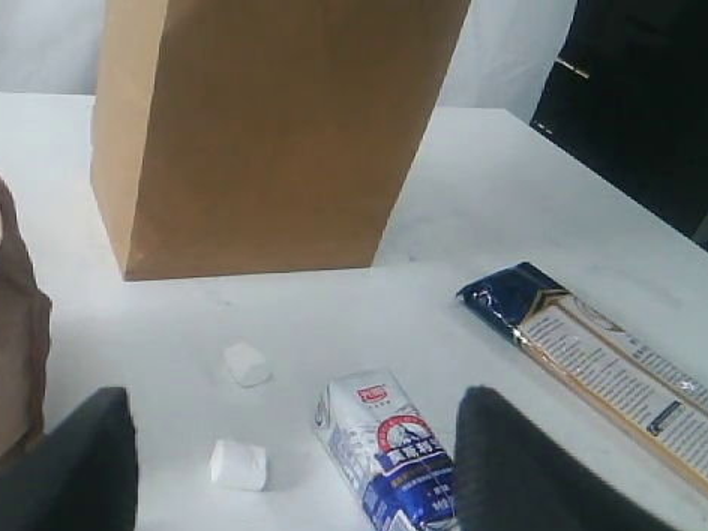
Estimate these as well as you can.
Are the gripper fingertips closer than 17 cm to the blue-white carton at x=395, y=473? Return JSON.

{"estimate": false}

